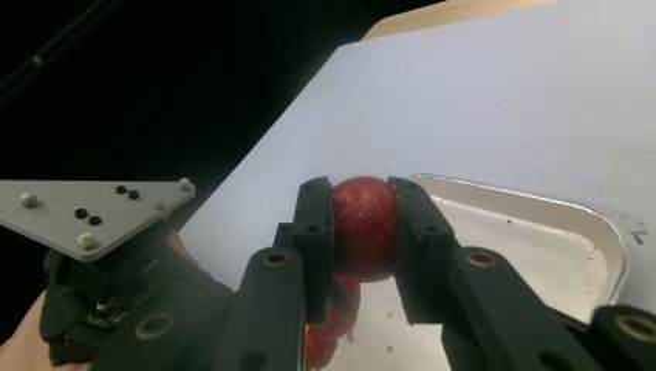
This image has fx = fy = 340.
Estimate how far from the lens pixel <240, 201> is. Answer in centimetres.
About 44.8 centimetres.
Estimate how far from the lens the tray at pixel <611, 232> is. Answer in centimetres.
About 15.5 centimetres.
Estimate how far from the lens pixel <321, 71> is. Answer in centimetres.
About 57.7 centimetres.
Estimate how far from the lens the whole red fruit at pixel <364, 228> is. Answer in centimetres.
About 8.9 centimetres.
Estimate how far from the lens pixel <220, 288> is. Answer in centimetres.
About 19.7 centimetres.
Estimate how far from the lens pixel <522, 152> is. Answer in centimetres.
About 23.3 centimetres.
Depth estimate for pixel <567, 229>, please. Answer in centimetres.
About 18.0 centimetres.
